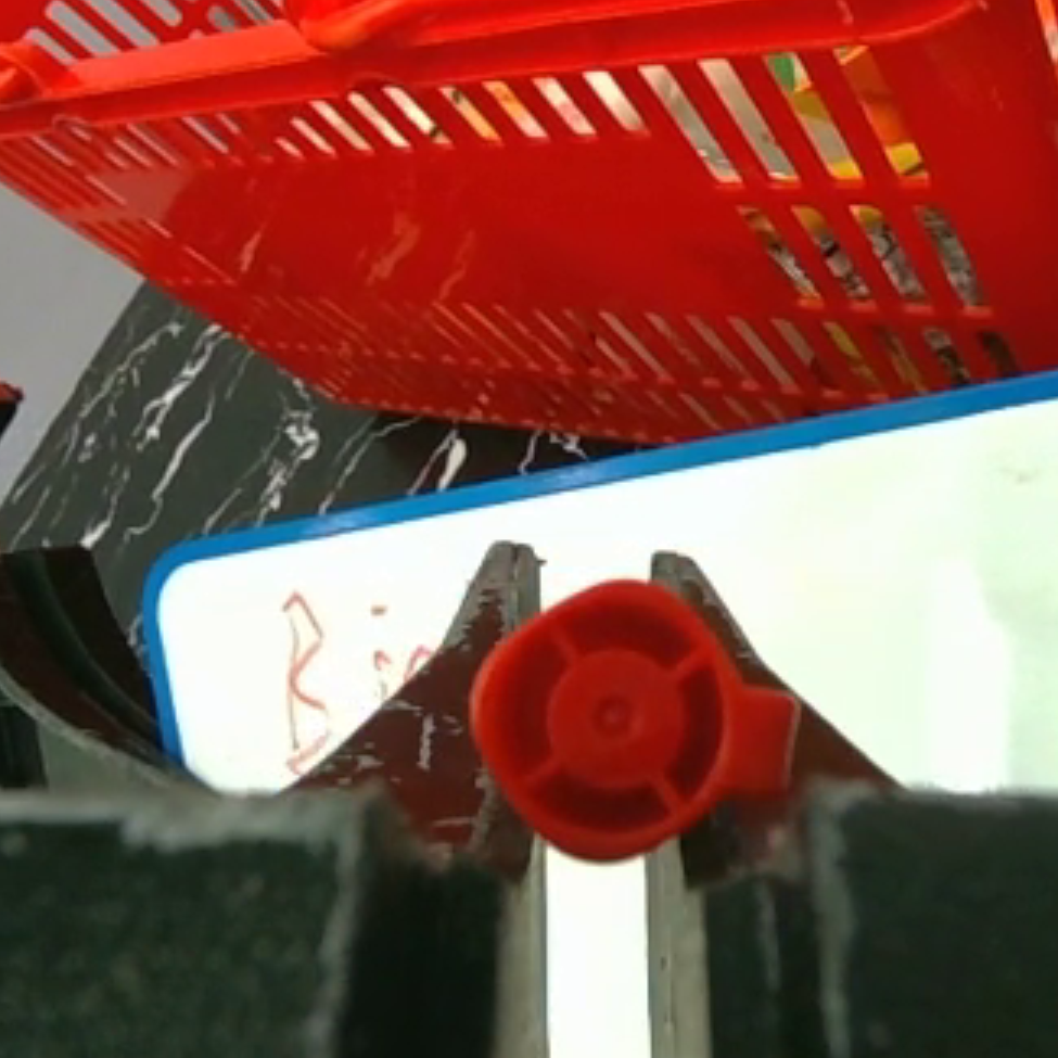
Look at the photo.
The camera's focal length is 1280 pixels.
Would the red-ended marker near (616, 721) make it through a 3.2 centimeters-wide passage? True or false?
True
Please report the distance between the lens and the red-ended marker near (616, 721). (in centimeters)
7.5
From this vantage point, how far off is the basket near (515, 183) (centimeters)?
32.5
